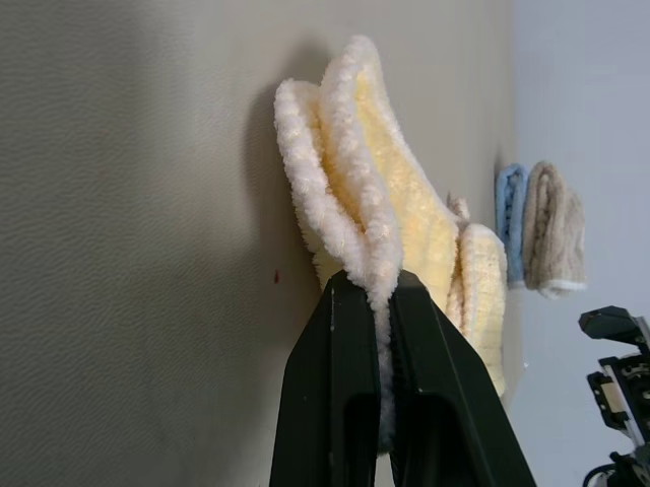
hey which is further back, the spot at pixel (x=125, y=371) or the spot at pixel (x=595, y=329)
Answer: the spot at pixel (x=595, y=329)
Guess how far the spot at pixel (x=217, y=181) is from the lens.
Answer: about 9.5 cm
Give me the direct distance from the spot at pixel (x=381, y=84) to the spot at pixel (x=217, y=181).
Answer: about 5.8 cm
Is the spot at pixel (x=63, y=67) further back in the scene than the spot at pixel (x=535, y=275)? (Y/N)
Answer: N
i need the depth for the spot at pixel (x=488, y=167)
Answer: about 43.8 cm
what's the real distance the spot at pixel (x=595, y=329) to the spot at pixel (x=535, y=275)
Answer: about 18.6 cm
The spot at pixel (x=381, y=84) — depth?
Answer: about 11.9 cm
